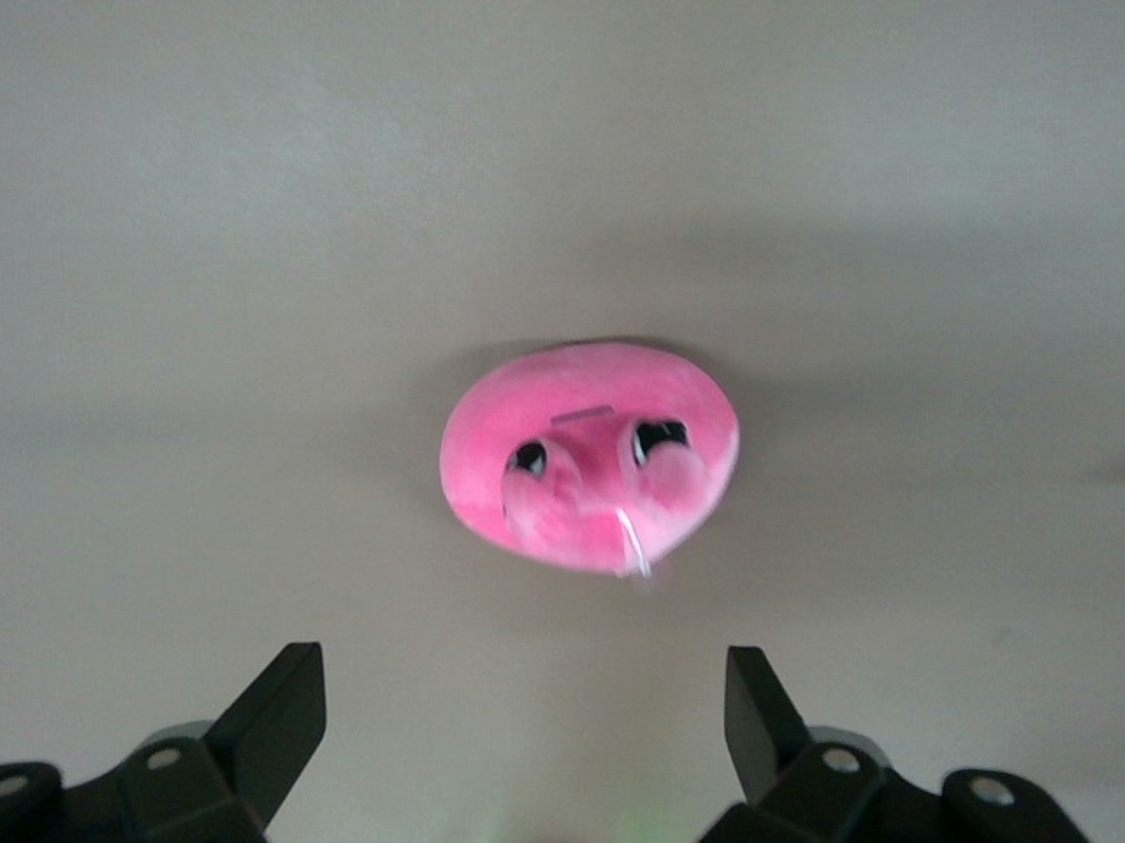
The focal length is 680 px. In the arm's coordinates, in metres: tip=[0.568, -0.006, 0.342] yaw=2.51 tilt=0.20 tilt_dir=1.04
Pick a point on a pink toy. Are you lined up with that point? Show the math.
Pink toy: pixel (587, 455)
Where the gripper would land: (539, 448)
Offset right in the image ≈ 0.025 m
Offset up in the image ≈ -0.010 m
Image right, in the arm's axes = (cos(yaw), sin(yaw)) = (cos(2.51), sin(2.51)) = (-0.807, 0.590)
Image up, in the arm's axes = (-sin(yaw), cos(yaw)) = (-0.590, -0.807)
Move = offset right × image right + offset up × image up = 0.025 × (-0.807, 0.590) + (-0.010) × (-0.590, -0.807) = (-0.014, 0.023) m
Goal = tip + move = (0.568, -0.006) + (-0.014, 0.023) = (0.554, 0.017) m
Distance to move = √((-0.014)² + 0.023²) = 0.027 m
Lined up (within 0.02 m)? 0.027 ≥ 0.02, so no
